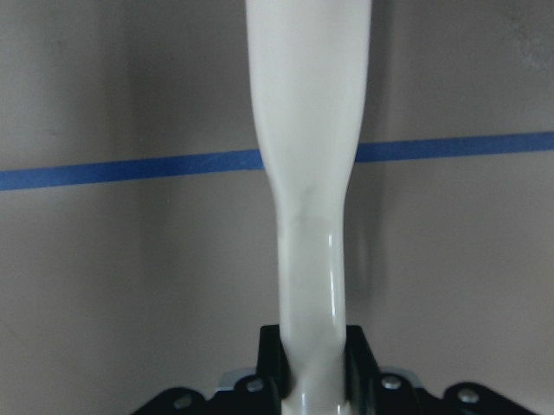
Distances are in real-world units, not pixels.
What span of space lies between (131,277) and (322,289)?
0.124 metres

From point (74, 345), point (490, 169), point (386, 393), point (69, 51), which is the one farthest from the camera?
point (74, 345)

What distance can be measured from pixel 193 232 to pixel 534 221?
0.614ft

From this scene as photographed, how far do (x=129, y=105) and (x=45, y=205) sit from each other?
68 millimetres

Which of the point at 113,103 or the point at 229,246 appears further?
the point at 229,246

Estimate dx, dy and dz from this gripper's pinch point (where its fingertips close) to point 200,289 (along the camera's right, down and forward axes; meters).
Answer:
(-0.057, -0.012, 0.065)

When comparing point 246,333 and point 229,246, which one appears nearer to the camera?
point 229,246

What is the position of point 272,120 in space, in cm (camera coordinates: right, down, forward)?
(-0.3, -3.1, 14.3)

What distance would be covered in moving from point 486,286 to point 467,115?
10.5cm

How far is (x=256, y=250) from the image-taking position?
21.8cm

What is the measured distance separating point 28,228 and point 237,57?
13.7cm

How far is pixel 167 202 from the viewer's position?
0.204 m

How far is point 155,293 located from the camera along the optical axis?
225 mm

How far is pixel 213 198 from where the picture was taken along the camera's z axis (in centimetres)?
20.5

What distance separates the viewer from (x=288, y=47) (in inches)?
5.36

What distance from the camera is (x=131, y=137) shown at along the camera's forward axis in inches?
7.47

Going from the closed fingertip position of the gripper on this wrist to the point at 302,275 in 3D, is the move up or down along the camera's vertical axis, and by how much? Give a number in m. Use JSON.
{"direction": "up", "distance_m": 0.034}

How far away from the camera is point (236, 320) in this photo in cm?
23.5

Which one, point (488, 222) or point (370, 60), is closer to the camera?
point (370, 60)

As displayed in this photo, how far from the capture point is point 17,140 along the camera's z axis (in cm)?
18.7

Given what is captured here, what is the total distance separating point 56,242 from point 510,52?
0.242 metres

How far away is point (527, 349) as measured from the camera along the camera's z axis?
25.9 centimetres

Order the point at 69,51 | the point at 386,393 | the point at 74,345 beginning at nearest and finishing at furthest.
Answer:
the point at 386,393 → the point at 69,51 → the point at 74,345

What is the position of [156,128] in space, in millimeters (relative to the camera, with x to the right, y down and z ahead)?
(-58, -38, 189)

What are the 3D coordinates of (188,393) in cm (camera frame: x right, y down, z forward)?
(-2.4, 5.0, 10.7)

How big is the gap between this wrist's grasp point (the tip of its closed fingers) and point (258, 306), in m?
0.076

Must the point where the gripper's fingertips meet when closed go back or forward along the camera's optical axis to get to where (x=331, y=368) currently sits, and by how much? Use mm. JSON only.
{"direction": "back", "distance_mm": 18}
